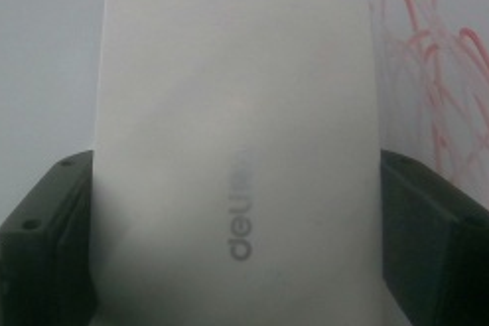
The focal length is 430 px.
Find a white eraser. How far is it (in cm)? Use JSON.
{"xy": [235, 247], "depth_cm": 8.6}
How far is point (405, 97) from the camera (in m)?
0.12
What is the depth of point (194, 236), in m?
0.09
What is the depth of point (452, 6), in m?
0.13
